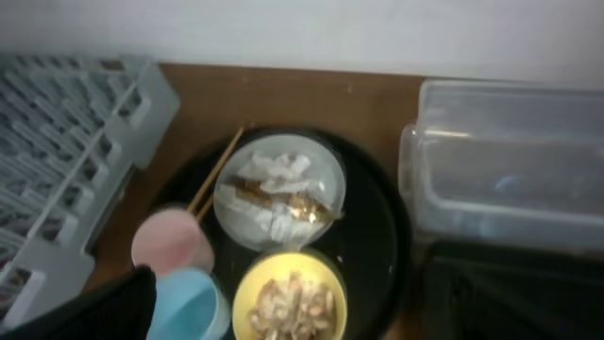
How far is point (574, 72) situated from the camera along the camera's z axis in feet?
1.614

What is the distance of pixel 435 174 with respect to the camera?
17.19 inches

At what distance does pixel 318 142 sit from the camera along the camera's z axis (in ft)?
1.543

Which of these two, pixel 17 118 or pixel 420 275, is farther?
pixel 17 118

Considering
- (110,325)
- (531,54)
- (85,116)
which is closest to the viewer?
(110,325)

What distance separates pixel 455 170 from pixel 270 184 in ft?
0.869

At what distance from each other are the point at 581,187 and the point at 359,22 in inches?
15.69

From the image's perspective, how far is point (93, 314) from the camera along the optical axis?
0.223ft

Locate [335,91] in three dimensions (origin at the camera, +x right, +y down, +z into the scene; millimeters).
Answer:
(66, -143, 562)

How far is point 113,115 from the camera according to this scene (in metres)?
0.436

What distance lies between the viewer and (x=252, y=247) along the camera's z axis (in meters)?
0.400

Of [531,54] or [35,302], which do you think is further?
[531,54]

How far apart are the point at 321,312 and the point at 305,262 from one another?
0.056m

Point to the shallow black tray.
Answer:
(511, 282)

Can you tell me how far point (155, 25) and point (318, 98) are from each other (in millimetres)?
350

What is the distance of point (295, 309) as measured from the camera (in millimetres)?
341

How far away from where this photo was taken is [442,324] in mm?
335

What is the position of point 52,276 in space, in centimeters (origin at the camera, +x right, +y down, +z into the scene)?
(-29.8, 12.9, 36.6)
